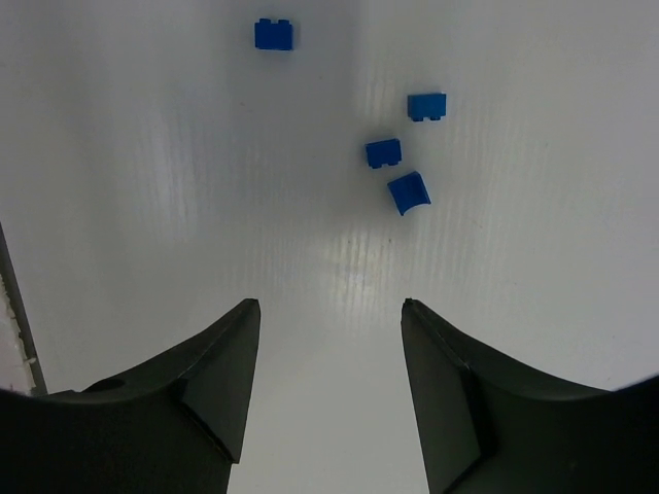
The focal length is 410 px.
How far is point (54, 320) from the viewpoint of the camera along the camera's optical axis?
0.735 ft

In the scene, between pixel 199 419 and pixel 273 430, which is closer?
pixel 199 419

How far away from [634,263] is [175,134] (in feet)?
0.812

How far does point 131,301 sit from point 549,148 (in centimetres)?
23.0

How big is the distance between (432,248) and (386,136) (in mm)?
63

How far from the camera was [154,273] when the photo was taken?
0.215 meters

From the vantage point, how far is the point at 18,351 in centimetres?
22.7

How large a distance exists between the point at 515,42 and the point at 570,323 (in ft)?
0.507

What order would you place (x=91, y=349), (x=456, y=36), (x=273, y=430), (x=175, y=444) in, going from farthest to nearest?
(x=273, y=430) → (x=91, y=349) → (x=456, y=36) → (x=175, y=444)

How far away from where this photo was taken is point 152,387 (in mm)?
72

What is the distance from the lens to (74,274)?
0.214 metres

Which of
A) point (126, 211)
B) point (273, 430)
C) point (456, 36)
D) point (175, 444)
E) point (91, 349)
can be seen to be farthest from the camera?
point (273, 430)

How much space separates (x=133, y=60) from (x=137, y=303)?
123 mm

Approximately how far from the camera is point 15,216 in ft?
0.663

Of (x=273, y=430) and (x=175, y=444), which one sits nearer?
(x=175, y=444)

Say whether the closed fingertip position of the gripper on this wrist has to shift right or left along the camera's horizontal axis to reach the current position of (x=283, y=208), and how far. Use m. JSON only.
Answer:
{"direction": "left", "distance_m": 0.024}

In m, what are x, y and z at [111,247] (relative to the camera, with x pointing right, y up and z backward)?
(-0.117, 0.002, -0.209)

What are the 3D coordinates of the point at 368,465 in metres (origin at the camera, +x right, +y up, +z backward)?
(0.021, -0.142, -0.268)

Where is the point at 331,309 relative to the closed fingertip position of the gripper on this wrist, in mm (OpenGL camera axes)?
(-1, -10, -76)

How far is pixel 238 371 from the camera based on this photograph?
116mm

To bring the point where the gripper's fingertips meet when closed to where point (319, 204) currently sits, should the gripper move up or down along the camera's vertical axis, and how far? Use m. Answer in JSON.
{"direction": "up", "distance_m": 0.045}

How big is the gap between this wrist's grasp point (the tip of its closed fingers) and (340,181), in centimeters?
7.5

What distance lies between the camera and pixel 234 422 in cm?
11.1

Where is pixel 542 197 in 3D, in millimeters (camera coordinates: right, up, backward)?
(104, 28, -204)

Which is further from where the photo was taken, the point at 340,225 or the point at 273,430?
the point at 273,430

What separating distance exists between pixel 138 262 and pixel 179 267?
2.2cm

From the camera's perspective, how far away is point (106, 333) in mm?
228
